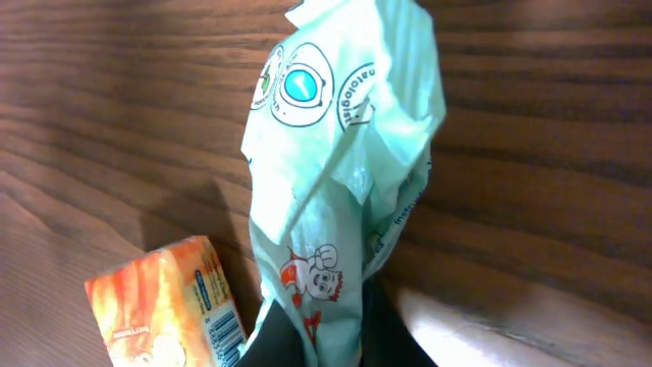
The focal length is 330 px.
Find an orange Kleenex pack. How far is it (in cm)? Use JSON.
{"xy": [161, 301], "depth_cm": 10.5}
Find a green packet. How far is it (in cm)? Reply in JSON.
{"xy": [347, 113], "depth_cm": 6.8}
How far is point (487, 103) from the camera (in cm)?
8.5
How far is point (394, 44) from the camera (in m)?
0.067
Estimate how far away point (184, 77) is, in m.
0.129
